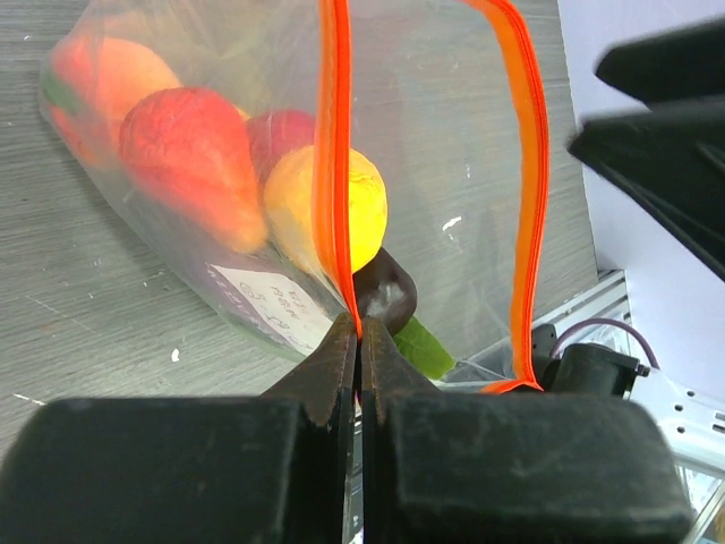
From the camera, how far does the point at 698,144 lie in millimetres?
131

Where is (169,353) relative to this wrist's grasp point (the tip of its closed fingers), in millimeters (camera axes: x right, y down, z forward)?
(-142, 42, 179)

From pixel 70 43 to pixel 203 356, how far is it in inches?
9.13

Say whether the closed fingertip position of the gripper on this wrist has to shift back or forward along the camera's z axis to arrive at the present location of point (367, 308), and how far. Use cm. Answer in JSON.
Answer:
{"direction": "forward", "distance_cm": 7.5}

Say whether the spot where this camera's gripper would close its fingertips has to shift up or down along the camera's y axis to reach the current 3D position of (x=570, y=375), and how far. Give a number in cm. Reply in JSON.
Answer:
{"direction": "down", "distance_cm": 8.4}

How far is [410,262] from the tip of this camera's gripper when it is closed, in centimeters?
31.7

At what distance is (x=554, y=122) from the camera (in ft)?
1.973

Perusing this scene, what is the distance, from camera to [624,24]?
587 mm

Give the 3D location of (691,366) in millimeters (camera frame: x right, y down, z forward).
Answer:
(492, 139, 658)

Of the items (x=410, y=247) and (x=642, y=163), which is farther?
(x=410, y=247)

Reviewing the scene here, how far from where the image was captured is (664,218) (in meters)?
0.148

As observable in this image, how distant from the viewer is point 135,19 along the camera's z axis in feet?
1.032

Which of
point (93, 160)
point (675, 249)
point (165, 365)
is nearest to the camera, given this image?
point (93, 160)

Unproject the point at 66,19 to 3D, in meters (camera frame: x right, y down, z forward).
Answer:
(-0.197, -0.168, 0.291)

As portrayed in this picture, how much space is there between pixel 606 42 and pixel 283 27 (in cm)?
47.8

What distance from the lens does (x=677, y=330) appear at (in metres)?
0.666

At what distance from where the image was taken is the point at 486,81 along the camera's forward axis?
1.717 ft

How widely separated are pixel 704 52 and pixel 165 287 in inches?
13.03

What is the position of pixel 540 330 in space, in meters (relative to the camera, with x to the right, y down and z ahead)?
(0.231, 0.074, 0.576)

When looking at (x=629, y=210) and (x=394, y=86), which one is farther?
(x=629, y=210)

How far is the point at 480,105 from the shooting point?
0.519 metres

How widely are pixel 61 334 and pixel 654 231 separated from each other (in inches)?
28.81

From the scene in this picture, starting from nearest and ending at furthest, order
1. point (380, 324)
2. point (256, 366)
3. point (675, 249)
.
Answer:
point (380, 324) < point (256, 366) < point (675, 249)

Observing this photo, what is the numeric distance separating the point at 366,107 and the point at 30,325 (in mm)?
326

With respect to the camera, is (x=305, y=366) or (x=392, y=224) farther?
(x=392, y=224)

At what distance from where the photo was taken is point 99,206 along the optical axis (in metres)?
0.302

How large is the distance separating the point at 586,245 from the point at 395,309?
1.698 ft
